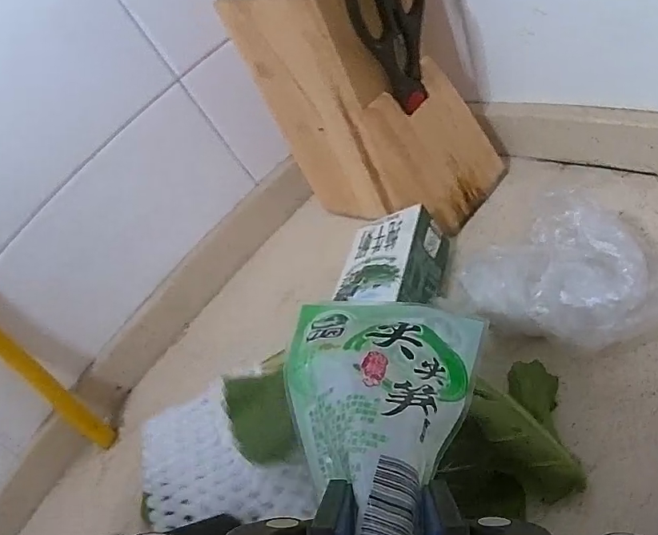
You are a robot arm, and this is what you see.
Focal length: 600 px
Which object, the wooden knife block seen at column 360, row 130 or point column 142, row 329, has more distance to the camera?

Point column 142, row 329.

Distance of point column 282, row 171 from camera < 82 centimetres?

Yep.

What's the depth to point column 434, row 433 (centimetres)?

12.6 centimetres.

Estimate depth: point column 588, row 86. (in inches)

14.1 inches.

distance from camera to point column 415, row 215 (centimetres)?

37.4 centimetres.

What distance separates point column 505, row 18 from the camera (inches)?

14.5 inches.

